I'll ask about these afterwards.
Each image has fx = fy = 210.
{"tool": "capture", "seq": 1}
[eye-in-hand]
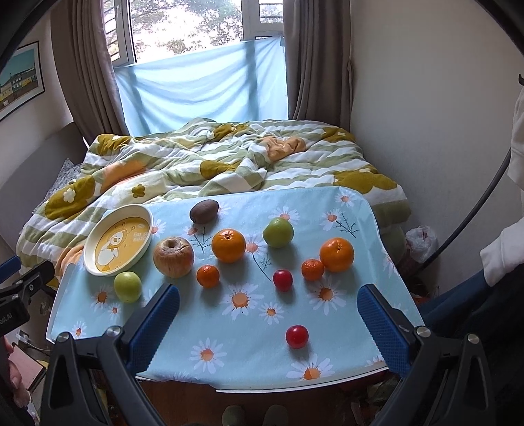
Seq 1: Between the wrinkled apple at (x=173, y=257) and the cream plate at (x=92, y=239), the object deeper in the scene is the cream plate.
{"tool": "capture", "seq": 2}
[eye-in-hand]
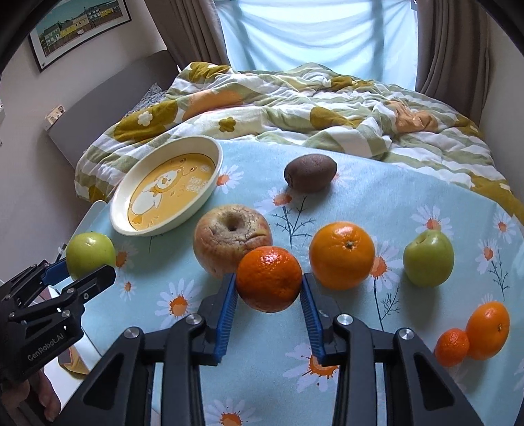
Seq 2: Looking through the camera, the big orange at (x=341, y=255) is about 15.1 centimeters away.
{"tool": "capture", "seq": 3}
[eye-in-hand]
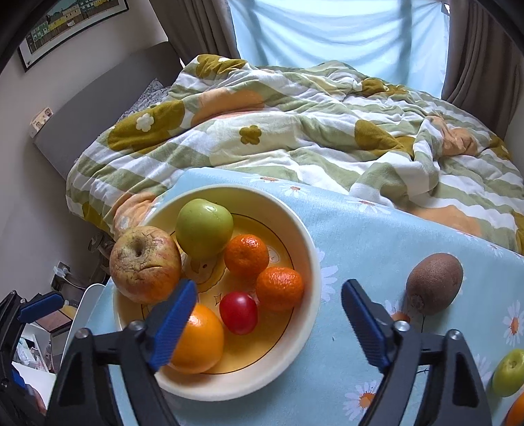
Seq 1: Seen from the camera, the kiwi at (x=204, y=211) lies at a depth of 41.9 centimeters.
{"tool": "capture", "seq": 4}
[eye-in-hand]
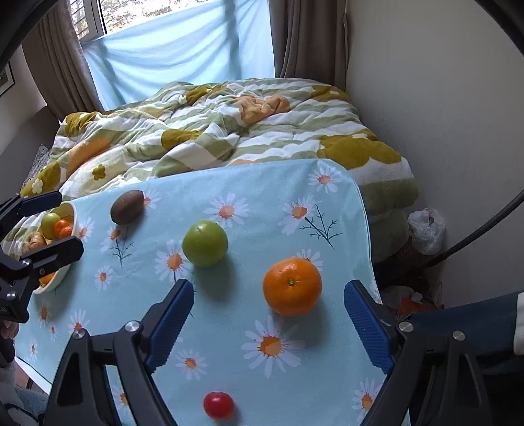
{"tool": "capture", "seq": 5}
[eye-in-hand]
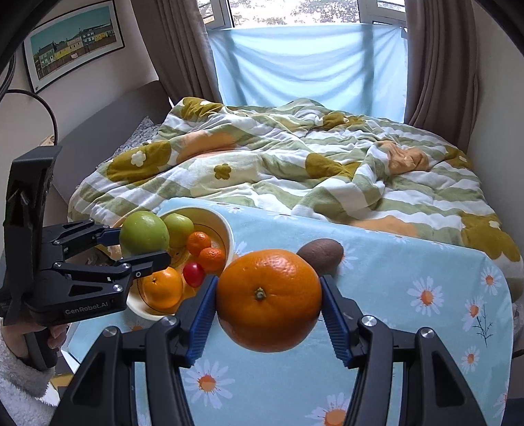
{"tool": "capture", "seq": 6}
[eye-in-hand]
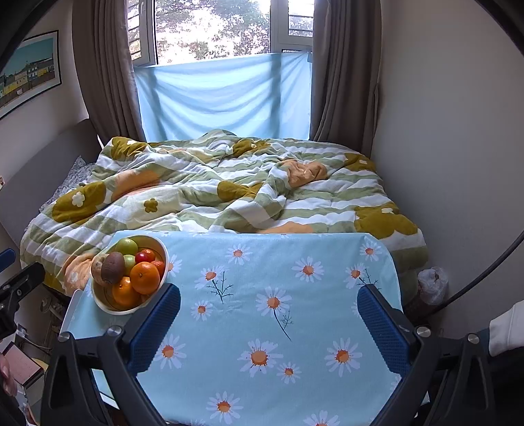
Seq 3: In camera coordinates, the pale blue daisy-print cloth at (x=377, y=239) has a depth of 18.6 centimeters.
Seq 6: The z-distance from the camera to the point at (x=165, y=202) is 82.6 centimeters.
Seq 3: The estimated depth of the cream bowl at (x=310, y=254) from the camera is 15.6 centimeters.
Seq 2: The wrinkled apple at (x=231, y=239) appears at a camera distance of 16.3 centimeters.
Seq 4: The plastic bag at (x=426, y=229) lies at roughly 53.2 centimeters from the camera.
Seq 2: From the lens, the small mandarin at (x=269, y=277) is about 10.4 centimeters away.
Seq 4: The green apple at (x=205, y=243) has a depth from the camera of 21.4 centimeters.
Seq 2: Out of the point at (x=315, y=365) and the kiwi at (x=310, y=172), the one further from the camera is the kiwi at (x=310, y=172).
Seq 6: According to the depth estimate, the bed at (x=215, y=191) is 85.1 centimeters from the camera.
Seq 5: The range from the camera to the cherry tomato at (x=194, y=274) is 26.5 centimeters.
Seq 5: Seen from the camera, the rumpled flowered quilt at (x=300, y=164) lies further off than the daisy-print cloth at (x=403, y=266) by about 44.9 centimeters.
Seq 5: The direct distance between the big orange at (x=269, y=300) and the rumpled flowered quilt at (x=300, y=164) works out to 65.2 centimeters.
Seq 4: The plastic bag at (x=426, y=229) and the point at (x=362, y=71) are 85.6 centimeters apart.
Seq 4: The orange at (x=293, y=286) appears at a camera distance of 18.1 centimeters.
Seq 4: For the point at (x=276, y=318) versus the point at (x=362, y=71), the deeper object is the point at (x=362, y=71).
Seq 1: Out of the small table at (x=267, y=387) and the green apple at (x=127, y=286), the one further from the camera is the green apple.
